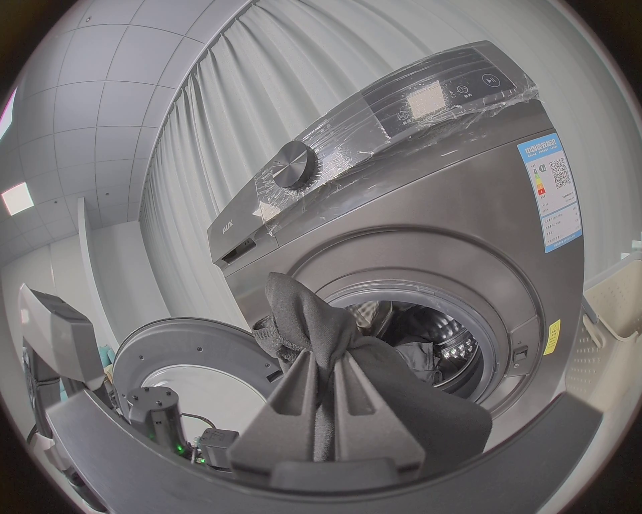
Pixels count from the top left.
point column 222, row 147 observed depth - 94.3 cm
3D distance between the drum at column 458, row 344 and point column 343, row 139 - 63.0 cm
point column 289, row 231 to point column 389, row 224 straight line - 13.1 cm
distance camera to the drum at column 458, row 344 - 42.3 cm
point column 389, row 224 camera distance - 17.5 cm
